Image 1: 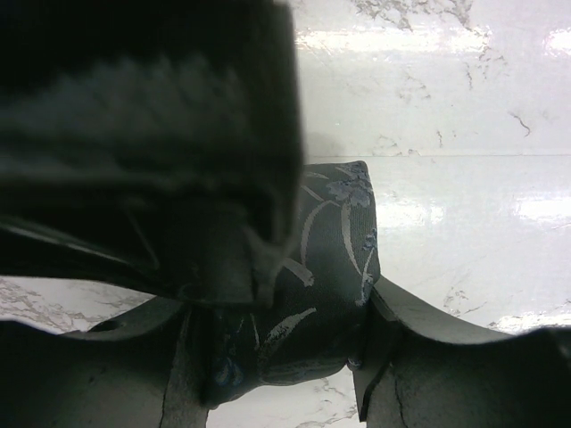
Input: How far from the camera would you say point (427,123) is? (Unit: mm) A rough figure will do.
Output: Relative to the camera, point (427,123) sits at a depth of 145 mm.
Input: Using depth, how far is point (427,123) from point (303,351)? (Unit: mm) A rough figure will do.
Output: The segment joining point (427,123) and point (303,351) has a length of 104 mm.
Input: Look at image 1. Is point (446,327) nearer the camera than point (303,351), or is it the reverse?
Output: Measured from the camera, the closer of point (446,327) and point (303,351) is point (446,327).
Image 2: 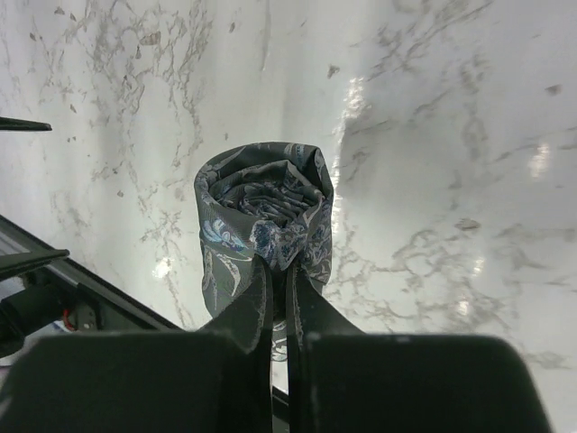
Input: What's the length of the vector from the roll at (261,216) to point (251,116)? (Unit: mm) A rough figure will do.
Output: The vector from the roll at (261,216) to point (251,116) has a length of 141 mm.
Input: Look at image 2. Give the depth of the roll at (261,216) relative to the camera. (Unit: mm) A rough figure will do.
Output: The distance between the lens and the roll at (261,216) is 150 mm.
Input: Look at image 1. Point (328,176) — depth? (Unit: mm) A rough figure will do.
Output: Point (328,176) sits 110 mm from the camera.
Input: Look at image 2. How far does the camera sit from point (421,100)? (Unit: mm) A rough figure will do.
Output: From where the picture was taken, point (421,100) is about 205 mm away.
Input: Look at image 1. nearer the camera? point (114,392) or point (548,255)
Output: Of the two, point (114,392) and point (548,255), the one nearest the camera is point (114,392).
